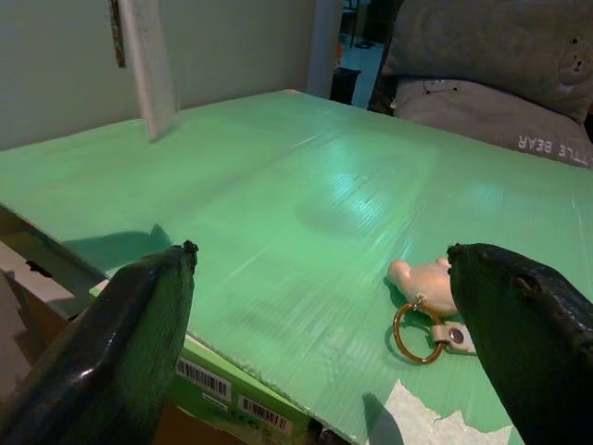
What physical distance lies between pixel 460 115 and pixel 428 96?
0.267 feet

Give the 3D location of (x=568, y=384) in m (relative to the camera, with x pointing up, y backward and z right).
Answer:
(-0.027, -0.062, 0.045)

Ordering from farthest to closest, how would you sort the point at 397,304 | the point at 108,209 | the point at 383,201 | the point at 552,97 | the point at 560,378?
the point at 552,97 → the point at 383,201 → the point at 108,209 → the point at 397,304 → the point at 560,378

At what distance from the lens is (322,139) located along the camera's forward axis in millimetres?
459

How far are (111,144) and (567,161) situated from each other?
80.4 cm

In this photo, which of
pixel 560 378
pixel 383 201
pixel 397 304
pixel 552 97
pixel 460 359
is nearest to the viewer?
pixel 560 378

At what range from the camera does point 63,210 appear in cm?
26.2

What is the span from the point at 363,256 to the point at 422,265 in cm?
5.2

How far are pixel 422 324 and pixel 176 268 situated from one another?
15.9cm

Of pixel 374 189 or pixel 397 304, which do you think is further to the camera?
pixel 374 189

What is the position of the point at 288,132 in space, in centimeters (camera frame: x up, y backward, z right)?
(10.8, -46.6, -0.7)

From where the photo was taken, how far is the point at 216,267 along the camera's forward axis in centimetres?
22.9

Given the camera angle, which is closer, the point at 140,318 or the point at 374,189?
the point at 140,318

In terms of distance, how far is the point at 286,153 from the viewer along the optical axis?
0.404m

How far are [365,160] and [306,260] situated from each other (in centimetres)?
20.4

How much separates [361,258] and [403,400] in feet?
0.338

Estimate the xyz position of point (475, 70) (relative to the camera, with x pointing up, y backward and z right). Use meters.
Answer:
(0.319, -0.804, 0.387)

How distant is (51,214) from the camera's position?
0.844 ft

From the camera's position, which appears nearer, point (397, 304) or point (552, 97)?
point (397, 304)

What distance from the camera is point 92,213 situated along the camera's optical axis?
263 mm

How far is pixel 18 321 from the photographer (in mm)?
388

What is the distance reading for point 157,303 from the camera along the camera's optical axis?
0.244 ft

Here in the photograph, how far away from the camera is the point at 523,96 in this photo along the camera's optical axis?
2.653 ft
